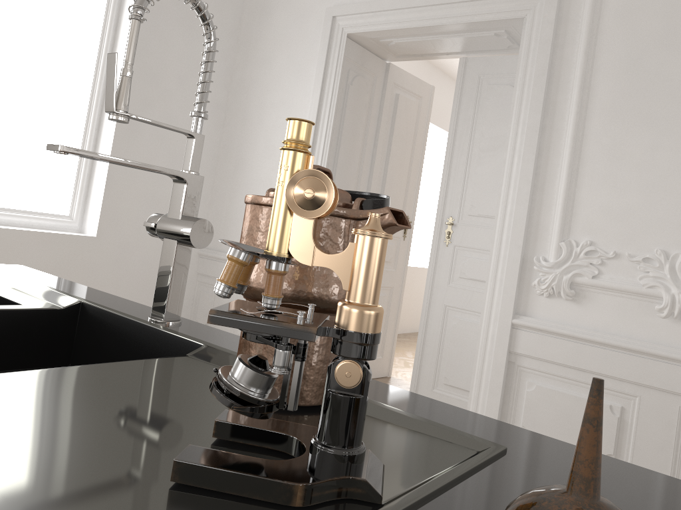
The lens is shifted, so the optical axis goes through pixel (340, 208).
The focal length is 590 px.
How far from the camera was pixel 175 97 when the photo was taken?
4.13m

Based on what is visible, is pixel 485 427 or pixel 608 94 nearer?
pixel 485 427

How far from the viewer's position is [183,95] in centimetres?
418

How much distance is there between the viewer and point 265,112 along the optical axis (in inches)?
168

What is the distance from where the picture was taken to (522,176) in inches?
121

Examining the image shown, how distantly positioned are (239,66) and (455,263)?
2.20 metres

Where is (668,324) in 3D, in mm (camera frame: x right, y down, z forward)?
(1473, 524, 2644)

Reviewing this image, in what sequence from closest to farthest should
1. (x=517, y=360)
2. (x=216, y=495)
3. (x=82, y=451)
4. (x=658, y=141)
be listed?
1. (x=216, y=495)
2. (x=82, y=451)
3. (x=658, y=141)
4. (x=517, y=360)

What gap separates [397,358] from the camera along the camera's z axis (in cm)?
554

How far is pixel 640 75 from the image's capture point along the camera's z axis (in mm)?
2842

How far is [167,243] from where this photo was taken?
1031 millimetres

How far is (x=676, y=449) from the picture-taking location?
2.56 metres

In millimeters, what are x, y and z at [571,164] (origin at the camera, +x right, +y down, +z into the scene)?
(1161, -220, 2952)

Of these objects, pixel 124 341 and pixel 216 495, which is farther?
pixel 124 341

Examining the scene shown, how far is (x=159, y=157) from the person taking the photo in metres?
4.07

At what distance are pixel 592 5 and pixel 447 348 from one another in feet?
7.26

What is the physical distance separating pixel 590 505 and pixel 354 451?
0.18 metres

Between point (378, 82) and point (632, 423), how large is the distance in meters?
2.75

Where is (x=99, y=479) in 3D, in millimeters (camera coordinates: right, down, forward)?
(-175, 198, 428)

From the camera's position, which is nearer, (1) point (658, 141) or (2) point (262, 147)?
(1) point (658, 141)

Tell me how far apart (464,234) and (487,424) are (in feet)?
10.6

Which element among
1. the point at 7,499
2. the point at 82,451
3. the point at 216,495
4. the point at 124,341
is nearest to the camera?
the point at 7,499

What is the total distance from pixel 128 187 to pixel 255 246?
138 inches
